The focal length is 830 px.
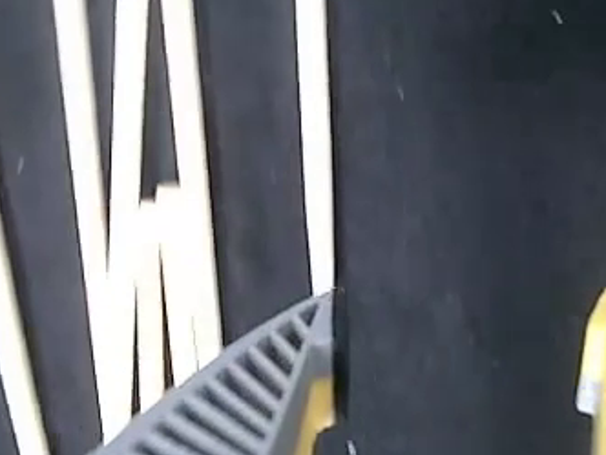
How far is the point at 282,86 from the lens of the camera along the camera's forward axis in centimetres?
16.3

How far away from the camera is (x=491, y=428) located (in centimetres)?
18.2

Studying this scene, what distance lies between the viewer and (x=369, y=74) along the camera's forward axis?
0.159m

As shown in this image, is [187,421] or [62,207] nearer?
[187,421]

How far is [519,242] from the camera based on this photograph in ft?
0.543

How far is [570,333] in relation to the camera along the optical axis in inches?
6.72

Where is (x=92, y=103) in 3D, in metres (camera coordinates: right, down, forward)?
(-0.042, -0.025, 0.170)

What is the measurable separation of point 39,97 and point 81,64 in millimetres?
12

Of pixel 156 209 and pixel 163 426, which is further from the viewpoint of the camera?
pixel 156 209

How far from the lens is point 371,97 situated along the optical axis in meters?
0.160

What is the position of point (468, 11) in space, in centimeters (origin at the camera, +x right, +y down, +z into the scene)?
(3.1, -4.0, 15.1)

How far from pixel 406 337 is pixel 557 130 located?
54 mm

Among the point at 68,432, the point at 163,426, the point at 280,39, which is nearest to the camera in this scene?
the point at 163,426

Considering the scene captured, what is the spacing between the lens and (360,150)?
164 mm

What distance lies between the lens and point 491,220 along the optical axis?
16.5cm

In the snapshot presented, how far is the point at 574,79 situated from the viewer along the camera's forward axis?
0.152m

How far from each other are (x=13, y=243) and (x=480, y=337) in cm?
10.1

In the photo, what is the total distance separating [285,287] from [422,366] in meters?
0.034

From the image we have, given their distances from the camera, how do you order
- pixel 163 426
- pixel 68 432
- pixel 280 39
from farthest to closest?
pixel 68 432, pixel 280 39, pixel 163 426

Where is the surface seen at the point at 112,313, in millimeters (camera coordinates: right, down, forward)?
(-41, 18, 186)

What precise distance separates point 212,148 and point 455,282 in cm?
5.7

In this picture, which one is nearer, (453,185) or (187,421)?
(187,421)
